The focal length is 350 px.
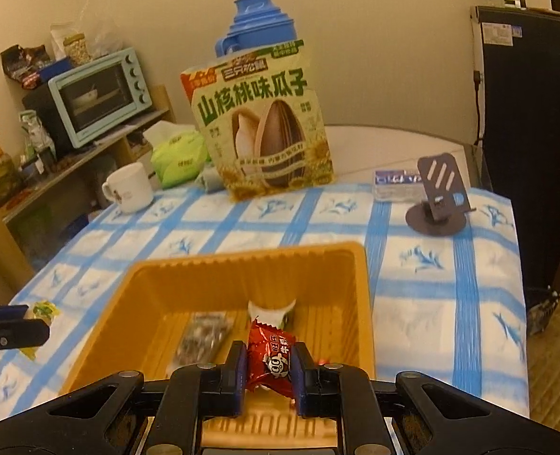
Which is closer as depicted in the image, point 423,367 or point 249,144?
point 423,367

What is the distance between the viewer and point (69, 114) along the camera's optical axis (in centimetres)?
110.0

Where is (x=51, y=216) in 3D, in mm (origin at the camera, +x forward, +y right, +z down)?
(1317, -988, -71)

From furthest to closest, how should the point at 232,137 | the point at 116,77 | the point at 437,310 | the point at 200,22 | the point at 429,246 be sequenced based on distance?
the point at 116,77 → the point at 200,22 → the point at 232,137 → the point at 429,246 → the point at 437,310

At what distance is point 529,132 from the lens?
68.1 centimetres

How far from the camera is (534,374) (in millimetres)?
522

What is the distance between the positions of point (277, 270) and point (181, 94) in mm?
1292

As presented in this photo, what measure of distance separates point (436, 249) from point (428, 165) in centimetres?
10.6

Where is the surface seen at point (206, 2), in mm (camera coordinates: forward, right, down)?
(1125, -262, -855)

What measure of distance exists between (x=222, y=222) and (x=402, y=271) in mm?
305

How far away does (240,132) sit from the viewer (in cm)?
55.3

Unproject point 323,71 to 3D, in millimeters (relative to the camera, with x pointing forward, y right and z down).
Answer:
(1136, 150, -537)

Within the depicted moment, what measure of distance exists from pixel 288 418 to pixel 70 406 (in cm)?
24.8

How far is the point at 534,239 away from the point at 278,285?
2.713 feet

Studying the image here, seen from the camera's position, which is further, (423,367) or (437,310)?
(437,310)

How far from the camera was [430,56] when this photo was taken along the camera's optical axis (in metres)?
0.97

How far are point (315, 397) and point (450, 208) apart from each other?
15.67 inches

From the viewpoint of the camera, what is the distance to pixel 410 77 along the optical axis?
1034mm

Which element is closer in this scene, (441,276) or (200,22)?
(441,276)

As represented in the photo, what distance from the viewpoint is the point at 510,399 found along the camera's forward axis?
9.21 inches

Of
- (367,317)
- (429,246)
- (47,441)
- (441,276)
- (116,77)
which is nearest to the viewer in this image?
(47,441)

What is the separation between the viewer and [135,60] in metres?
1.32

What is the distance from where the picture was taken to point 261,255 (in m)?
0.37
